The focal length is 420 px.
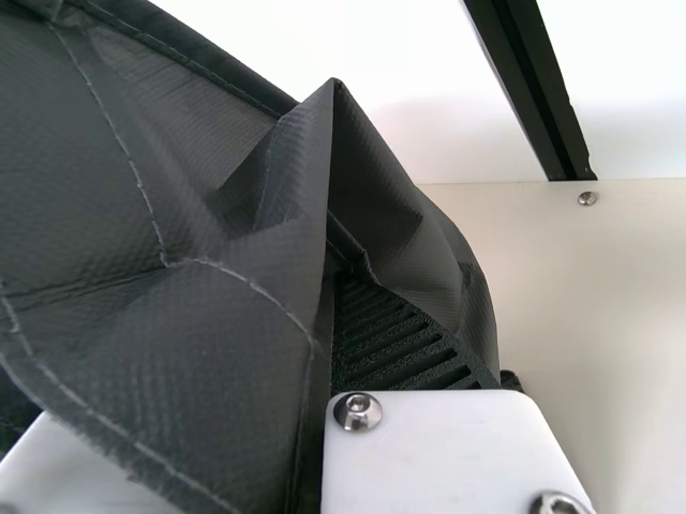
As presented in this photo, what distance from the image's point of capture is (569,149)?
32.8cm

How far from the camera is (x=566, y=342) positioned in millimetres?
302

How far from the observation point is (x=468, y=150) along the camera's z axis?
0.384 meters

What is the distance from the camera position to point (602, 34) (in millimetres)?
238

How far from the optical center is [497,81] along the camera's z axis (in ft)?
0.983

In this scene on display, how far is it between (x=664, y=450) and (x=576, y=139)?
0.706 feet

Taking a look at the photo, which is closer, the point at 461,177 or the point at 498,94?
the point at 498,94

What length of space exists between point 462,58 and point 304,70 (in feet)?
0.483

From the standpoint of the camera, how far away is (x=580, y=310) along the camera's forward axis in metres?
0.306

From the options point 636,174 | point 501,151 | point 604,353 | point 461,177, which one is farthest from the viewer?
point 461,177

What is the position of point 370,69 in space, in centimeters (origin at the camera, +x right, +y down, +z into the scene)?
(2.2, -15.3, 34.1)

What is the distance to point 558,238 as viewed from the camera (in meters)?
0.343

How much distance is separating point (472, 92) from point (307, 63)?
145 millimetres

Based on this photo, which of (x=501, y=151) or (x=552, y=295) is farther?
(x=501, y=151)

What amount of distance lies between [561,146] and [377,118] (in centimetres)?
16.0

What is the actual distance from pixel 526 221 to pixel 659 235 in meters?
0.097

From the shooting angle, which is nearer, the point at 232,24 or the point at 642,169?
the point at 642,169

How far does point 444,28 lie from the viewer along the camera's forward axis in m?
0.278

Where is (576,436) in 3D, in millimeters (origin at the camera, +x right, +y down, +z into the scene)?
(151, 117, 271)

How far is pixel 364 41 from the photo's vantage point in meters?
0.316

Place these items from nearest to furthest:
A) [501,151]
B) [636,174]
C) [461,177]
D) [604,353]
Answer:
[604,353]
[636,174]
[501,151]
[461,177]

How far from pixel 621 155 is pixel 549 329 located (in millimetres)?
141

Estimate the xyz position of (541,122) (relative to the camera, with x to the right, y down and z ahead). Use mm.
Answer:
(150, -101, 316)
